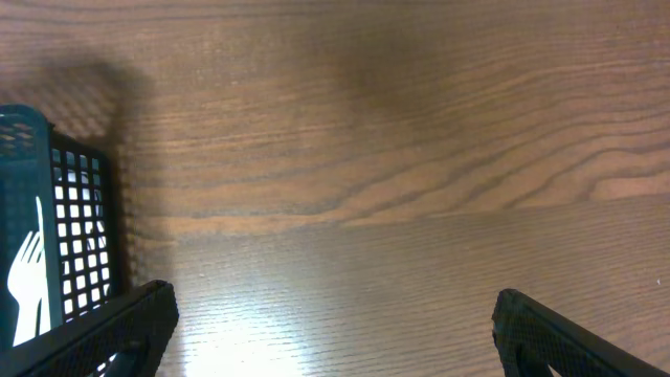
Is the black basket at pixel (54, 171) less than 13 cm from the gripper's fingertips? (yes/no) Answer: No
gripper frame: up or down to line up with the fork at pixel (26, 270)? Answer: Down
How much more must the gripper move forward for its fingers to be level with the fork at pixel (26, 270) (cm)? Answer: Around 14.3 cm
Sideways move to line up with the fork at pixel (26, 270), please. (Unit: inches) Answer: 9.6 in left
